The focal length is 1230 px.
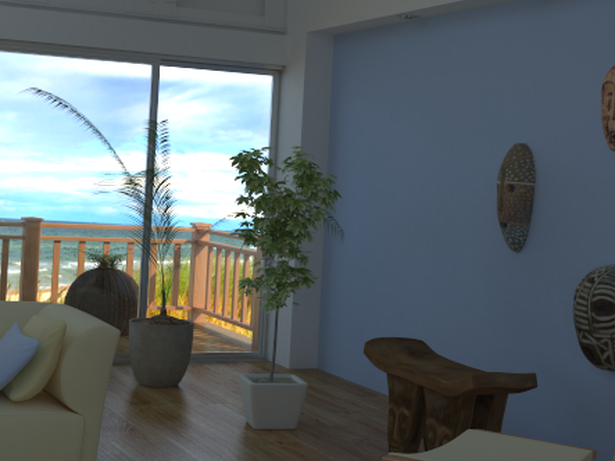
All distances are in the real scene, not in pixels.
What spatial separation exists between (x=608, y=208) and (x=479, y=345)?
4.10 ft

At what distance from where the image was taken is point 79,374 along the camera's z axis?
4.72 meters

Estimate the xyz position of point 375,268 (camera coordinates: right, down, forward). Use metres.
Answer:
(0.41, 0.23, 7.46)

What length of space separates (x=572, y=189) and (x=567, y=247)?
0.27 meters

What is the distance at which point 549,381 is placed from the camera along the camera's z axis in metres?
5.83

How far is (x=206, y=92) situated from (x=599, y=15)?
10.9 feet

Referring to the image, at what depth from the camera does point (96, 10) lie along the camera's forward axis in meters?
7.78

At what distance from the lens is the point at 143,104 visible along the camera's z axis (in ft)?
26.1

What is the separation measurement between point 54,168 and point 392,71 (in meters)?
2.21

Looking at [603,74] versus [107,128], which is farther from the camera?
[107,128]

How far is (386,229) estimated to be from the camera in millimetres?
7344

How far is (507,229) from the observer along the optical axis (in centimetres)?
603

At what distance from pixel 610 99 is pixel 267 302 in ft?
6.30

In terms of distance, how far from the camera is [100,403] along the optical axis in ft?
15.7

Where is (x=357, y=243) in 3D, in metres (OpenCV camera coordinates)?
(0.31, 0.08, 7.69)

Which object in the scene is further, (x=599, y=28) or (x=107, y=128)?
(x=107, y=128)

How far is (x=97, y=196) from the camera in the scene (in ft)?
25.9

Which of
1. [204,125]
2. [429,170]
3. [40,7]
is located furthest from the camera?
[204,125]

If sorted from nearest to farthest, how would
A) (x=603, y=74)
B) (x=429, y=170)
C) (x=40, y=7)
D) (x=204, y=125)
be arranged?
1. (x=603, y=74)
2. (x=429, y=170)
3. (x=40, y=7)
4. (x=204, y=125)

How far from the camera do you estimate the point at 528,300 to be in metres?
6.00

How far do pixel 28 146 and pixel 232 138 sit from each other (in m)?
1.37

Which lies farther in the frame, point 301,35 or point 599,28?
point 301,35

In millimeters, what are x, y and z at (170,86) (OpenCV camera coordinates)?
(-903, -946, 8083)
